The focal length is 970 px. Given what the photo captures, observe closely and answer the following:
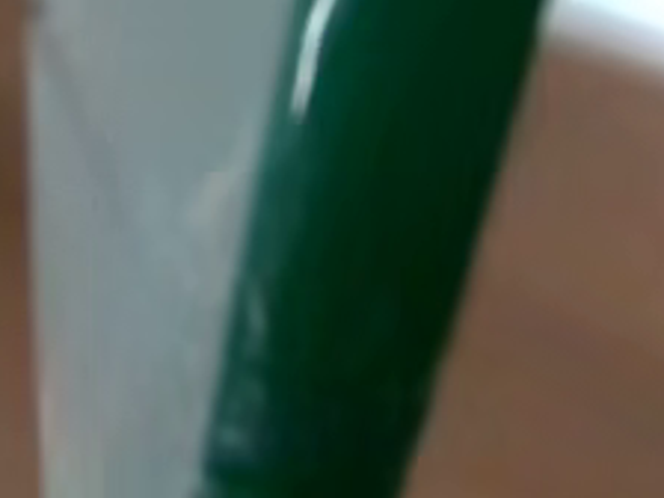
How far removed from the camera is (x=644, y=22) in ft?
1.687

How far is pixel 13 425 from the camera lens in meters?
0.416

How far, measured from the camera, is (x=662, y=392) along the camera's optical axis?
0.455m

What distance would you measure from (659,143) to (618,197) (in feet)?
0.126

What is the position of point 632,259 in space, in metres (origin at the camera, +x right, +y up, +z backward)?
(0.134, -0.004, -0.482)

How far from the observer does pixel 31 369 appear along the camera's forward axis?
427mm

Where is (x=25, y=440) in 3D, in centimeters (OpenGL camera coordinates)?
(-13.7, -8.6, -41.4)

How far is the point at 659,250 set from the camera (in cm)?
48.5

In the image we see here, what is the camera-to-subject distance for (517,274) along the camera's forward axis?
18.61 inches

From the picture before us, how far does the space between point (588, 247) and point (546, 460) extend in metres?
0.105

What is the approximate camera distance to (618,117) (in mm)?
515

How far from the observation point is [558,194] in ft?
1.617

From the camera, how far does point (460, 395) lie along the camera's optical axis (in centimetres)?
44.6

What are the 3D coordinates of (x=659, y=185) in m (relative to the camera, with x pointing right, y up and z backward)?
(0.151, 0.031, -0.500)
